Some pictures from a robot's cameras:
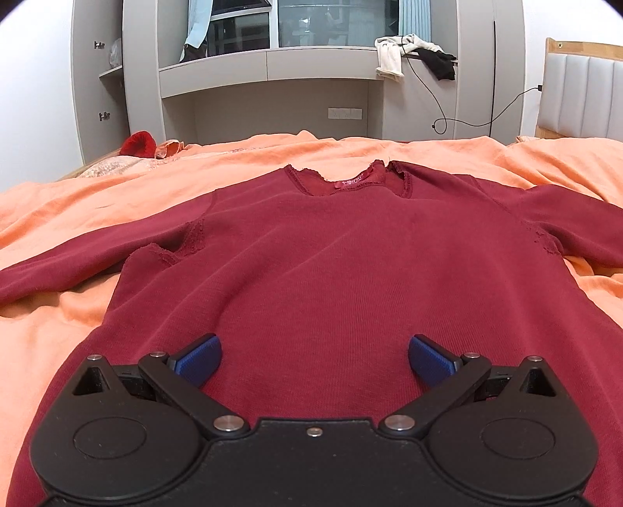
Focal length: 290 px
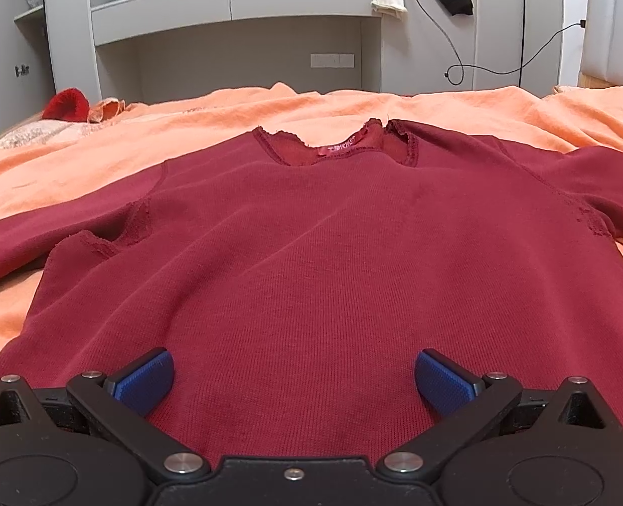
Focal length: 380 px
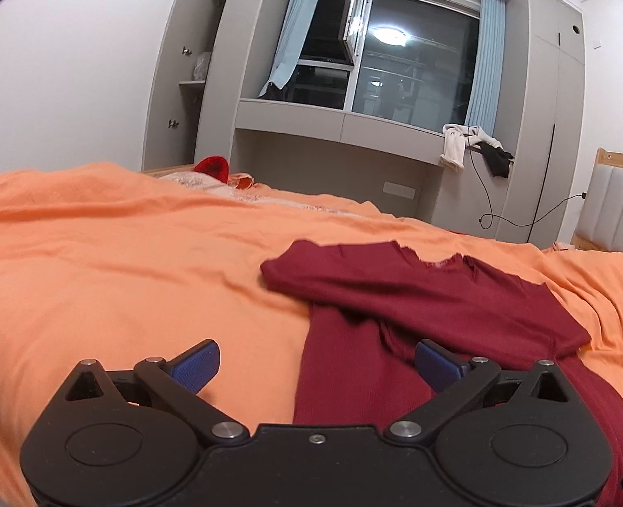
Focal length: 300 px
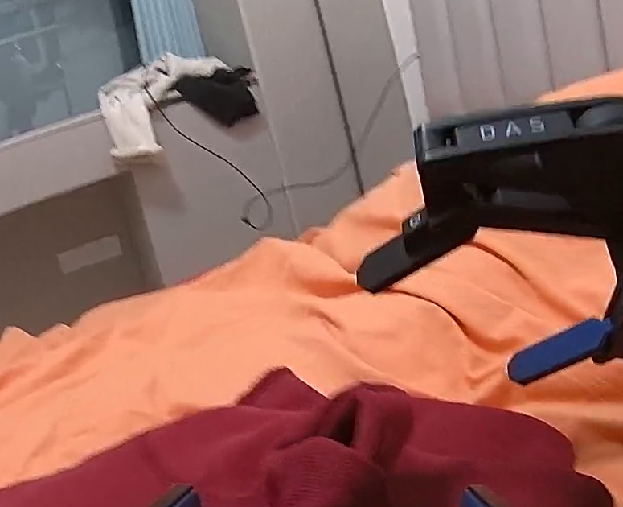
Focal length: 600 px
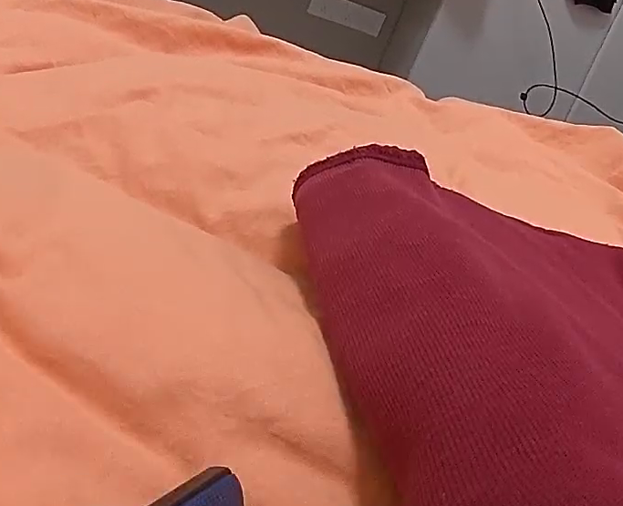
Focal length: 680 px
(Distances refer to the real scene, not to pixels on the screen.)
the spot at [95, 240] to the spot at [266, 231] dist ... 86 mm
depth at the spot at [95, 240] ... 230 mm
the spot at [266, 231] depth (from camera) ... 296 mm
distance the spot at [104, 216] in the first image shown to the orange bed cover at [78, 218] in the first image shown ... 63 mm
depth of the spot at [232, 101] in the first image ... 1798 mm
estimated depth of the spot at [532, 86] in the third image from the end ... 1361 mm
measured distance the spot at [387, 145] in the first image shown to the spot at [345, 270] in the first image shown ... 450 mm
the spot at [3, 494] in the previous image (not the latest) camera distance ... 310 mm
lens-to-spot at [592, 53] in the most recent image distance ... 1671 mm
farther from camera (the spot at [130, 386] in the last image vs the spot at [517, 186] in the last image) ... the spot at [517, 186] in the last image
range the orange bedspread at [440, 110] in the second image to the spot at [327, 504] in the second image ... 557 mm
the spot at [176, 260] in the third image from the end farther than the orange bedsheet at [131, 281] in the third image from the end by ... 80 mm
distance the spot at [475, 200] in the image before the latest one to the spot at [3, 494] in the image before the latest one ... 310 mm
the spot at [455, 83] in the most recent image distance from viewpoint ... 1706 mm
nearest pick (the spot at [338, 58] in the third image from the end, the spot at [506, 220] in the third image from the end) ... the spot at [506, 220] in the third image from the end
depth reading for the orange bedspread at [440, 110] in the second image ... 509 mm
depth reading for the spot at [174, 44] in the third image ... 1524 mm
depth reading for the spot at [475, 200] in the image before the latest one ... 203 mm
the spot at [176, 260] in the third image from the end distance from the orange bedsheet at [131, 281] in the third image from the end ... 82 mm
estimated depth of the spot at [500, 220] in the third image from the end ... 1644 mm
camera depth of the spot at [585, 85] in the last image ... 1706 mm
